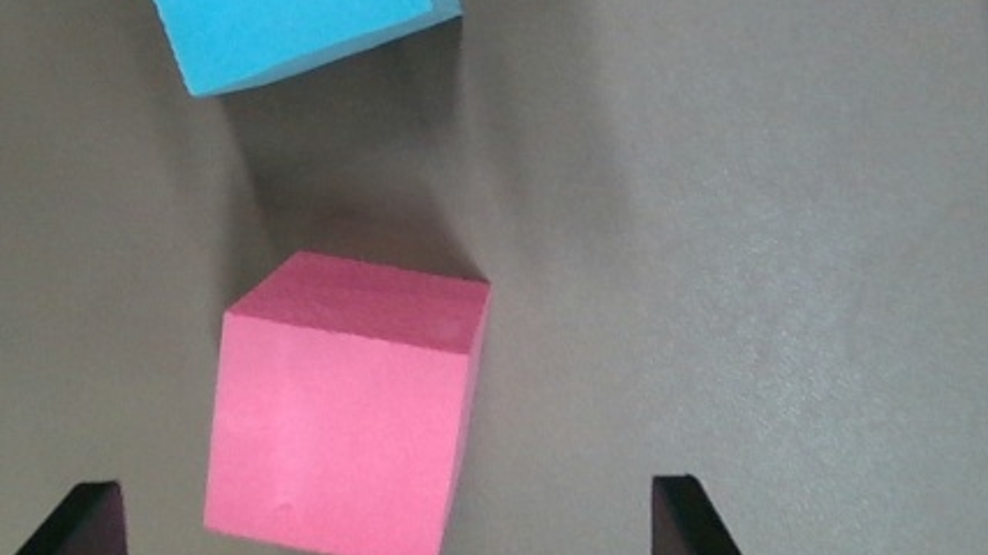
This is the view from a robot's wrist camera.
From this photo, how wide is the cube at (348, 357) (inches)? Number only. 2.4
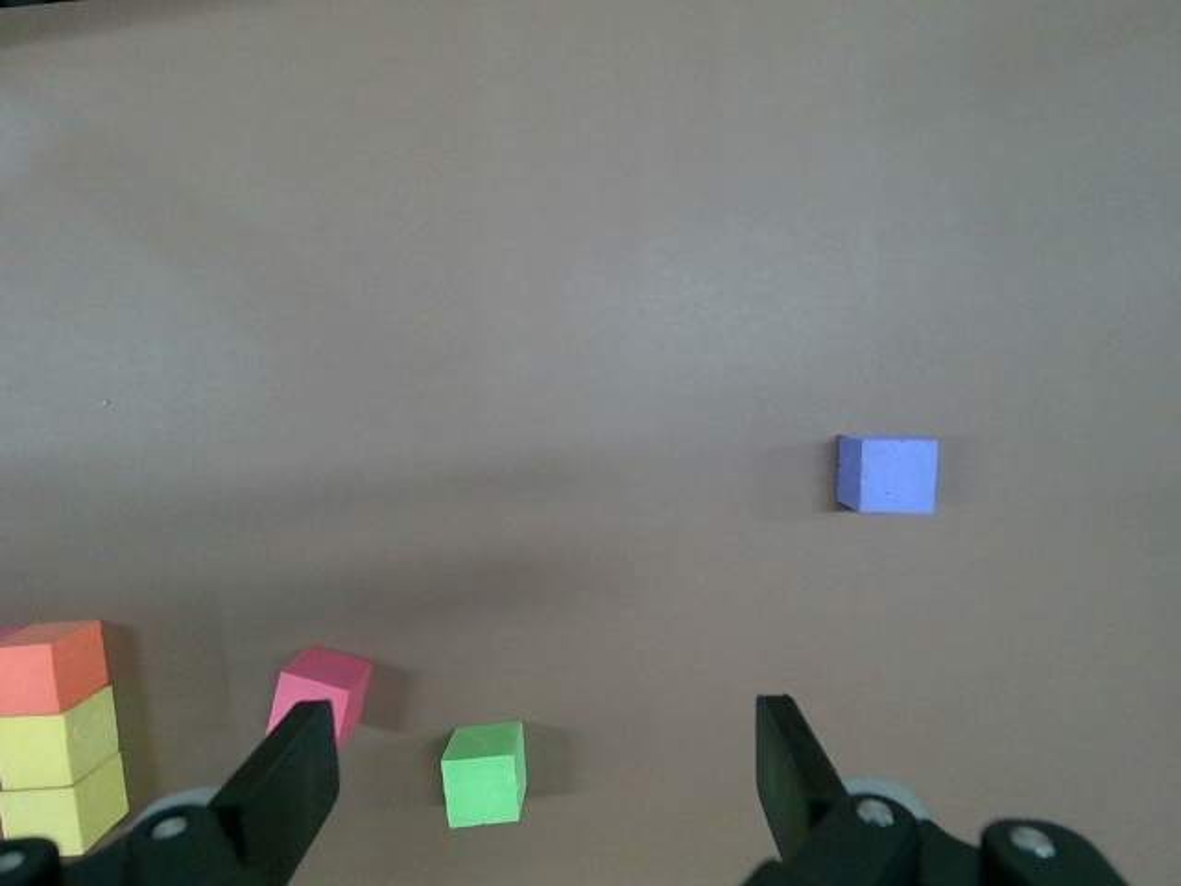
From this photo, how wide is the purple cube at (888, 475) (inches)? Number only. 2.9
